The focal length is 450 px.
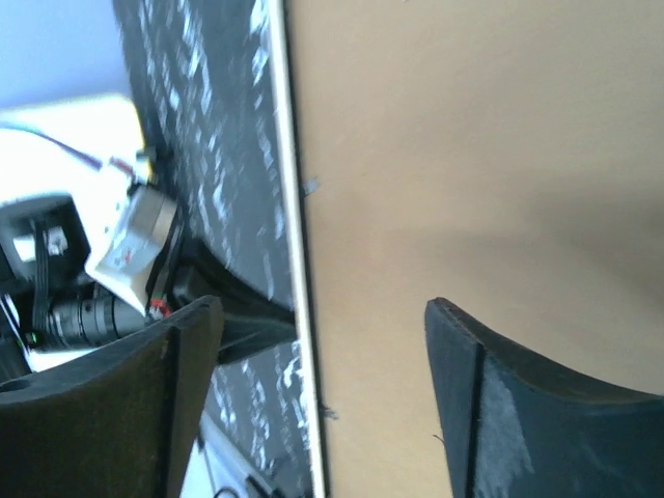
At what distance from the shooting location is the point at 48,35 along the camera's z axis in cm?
62.0

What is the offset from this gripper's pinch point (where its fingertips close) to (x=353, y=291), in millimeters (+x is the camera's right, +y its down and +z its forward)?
(19, 10, 162)

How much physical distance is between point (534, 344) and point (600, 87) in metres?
0.114

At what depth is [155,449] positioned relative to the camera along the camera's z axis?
0.098 meters

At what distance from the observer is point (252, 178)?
40.2 centimetres

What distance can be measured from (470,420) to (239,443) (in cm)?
60.8

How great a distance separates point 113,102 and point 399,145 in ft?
1.463

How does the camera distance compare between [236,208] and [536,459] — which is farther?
[236,208]

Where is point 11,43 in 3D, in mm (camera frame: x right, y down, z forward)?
(-421, -271, 599)

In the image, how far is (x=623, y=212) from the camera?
163 millimetres

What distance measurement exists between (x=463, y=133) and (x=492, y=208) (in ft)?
0.123

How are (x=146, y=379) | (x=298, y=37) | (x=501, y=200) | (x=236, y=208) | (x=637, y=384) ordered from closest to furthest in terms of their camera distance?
(x=146, y=379), (x=637, y=384), (x=501, y=200), (x=298, y=37), (x=236, y=208)

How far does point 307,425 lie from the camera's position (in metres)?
0.434

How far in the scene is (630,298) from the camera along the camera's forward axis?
168 millimetres

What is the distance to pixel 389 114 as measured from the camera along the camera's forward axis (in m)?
0.242

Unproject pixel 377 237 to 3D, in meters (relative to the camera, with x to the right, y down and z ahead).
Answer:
(0.028, -0.007, 0.278)

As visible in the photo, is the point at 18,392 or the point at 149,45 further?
the point at 149,45

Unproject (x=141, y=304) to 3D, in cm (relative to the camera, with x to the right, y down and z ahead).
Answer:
(-12.1, 3.5, 28.8)

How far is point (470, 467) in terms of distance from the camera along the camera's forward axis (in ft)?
0.327

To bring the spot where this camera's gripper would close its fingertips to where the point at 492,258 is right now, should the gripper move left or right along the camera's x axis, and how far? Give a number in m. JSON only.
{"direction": "right", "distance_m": 0.081}

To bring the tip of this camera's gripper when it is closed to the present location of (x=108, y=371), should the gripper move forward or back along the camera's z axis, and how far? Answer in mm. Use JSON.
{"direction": "back", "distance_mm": 65}

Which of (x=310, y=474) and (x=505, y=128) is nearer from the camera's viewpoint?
(x=505, y=128)

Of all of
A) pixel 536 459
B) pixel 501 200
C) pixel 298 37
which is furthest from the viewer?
pixel 298 37

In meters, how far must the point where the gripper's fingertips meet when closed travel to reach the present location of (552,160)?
0.112

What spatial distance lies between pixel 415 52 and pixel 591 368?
165 mm

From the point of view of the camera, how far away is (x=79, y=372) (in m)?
0.083

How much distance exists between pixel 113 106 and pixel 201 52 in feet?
0.613
